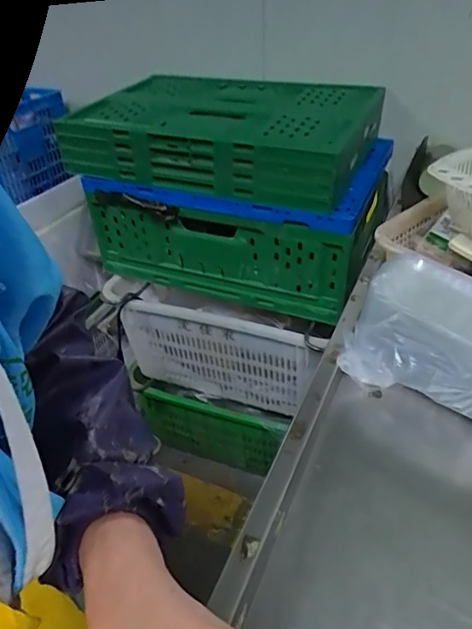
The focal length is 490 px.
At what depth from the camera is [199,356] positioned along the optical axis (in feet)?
3.60

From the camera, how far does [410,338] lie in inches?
20.54

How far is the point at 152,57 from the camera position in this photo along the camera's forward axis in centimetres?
134.2

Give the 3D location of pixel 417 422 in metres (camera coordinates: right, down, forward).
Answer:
(0.211, 0.125, 0.565)

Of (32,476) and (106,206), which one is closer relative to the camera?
(32,476)

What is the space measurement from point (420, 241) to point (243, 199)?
0.31 metres

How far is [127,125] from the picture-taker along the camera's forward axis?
0.90m

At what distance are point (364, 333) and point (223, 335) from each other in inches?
19.14

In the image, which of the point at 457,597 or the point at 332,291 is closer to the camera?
the point at 457,597

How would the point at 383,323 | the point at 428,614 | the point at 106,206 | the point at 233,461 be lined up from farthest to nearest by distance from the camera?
the point at 233,461 > the point at 106,206 > the point at 383,323 > the point at 428,614

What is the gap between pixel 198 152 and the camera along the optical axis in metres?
0.85

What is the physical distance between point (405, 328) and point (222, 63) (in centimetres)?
92.0

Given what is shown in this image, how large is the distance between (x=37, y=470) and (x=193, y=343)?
2.844 ft

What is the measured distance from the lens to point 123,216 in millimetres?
1004

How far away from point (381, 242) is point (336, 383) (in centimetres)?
20.6

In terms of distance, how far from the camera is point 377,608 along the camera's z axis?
39.6cm

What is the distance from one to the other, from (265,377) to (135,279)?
0.39 meters

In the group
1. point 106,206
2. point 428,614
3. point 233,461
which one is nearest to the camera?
point 428,614

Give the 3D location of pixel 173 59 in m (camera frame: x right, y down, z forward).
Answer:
(-0.167, -0.679, 1.291)

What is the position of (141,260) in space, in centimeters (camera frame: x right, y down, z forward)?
(-20.6, -11.8, 106.2)

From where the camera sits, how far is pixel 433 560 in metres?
0.42

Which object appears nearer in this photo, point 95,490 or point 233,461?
point 95,490

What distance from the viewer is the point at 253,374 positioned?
1073 millimetres
